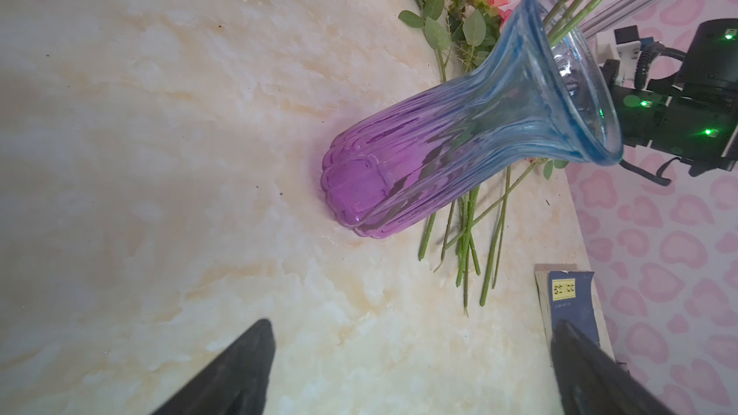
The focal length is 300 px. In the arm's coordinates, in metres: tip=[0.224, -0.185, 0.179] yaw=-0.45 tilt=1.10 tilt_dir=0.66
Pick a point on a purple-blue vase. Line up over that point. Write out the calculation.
Purple-blue vase: pixel (530, 105)
Going straight down, the gripper lands at: (245, 332)
Error right in the image ≈ 0.050 m
Error up in the image ≈ 0.093 m
Image right, in the arm's axes = (cos(yaw), sin(yaw)) = (cos(-0.45), sin(-0.45)) = (0.900, -0.435)
Image up, in the arm's axes = (-sin(yaw), cos(yaw)) = (0.435, 0.900)
Move = error right × image right + error up × image up = 0.050 × (0.900, -0.435) + 0.093 × (0.435, 0.900) = (0.085, 0.062) m
Target = tip + move = (0.224, -0.185) + (0.085, 0.062) = (0.309, -0.123) m
Distance to move = √(0.085² + 0.062²) = 0.105 m
Already lined up (within 0.02 m)? 0.105 ≥ 0.02, so no
